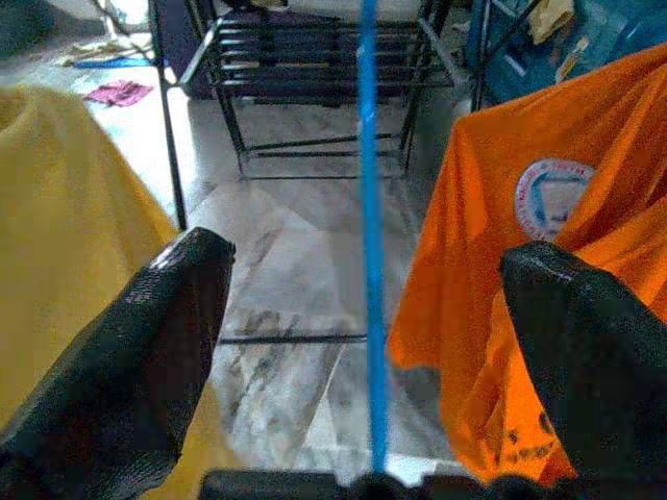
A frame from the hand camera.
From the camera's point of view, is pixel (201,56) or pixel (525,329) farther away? pixel (201,56)
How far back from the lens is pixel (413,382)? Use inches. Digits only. 35.3
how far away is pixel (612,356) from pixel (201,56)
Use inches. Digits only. 33.5
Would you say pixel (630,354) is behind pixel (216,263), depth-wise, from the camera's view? No
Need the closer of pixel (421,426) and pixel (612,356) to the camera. pixel (612,356)
